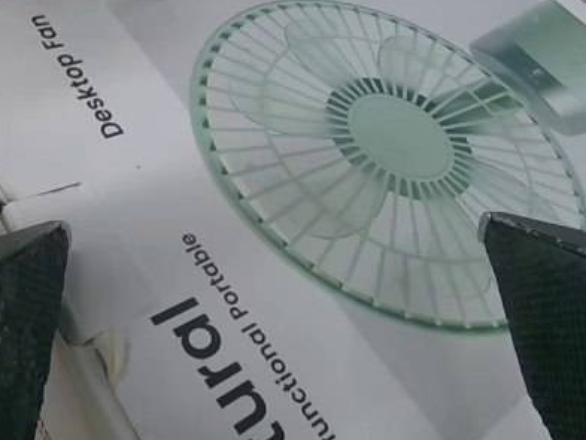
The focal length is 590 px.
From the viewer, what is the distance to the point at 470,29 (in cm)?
21.7

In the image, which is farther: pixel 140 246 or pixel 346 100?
pixel 346 100

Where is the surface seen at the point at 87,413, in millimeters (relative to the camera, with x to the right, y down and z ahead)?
(-38, 36, 106)

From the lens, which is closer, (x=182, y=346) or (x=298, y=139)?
(x=182, y=346)

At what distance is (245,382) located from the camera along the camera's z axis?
0.108 metres

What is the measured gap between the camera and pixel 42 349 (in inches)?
3.42

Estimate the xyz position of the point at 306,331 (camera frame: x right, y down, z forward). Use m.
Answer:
(0.002, 0.022, 0.119)

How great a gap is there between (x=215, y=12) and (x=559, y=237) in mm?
121

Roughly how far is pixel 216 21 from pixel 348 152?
56mm

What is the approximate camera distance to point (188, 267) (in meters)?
0.118

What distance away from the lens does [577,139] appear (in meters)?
0.197

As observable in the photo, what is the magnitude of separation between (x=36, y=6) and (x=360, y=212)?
0.324 ft

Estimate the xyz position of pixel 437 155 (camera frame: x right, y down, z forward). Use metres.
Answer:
(0.040, -0.018, 0.167)

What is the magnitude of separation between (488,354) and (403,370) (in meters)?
0.022

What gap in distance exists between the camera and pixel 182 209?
12.5cm

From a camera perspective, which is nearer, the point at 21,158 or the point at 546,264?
the point at 546,264

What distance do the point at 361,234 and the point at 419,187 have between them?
27 millimetres

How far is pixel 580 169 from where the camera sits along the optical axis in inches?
7.38

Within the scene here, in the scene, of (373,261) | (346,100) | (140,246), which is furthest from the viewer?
(346,100)

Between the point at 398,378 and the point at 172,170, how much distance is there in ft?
0.212

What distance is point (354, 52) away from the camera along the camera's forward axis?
0.598 ft

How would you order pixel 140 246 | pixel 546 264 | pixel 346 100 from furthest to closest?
pixel 346 100
pixel 140 246
pixel 546 264

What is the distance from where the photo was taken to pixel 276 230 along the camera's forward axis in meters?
0.131
